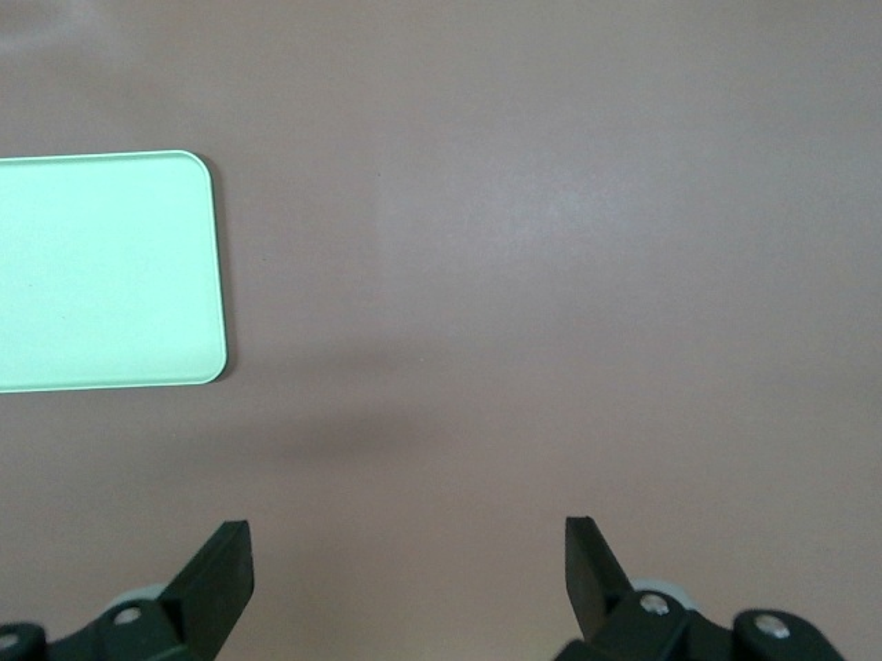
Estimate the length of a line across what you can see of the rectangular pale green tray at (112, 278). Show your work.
True size ≈ 26.8 cm
Edge pixels: (103, 154), (113, 386)
Size in the image = √((113 − 103)² + (386 − 154)²) = 232 px
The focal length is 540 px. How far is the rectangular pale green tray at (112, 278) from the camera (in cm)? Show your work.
Depth = focal length × true size ÷ size in the image = 540 × 26.8 ÷ 232 = 62.4 cm
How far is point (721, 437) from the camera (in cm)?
63.3
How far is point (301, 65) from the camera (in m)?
0.587
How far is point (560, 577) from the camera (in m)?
0.657
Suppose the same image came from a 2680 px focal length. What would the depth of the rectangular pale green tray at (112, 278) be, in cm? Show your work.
Depth = focal length × true size ÷ size in the image = 2680 × 26.8 ÷ 232 = 309.6 cm
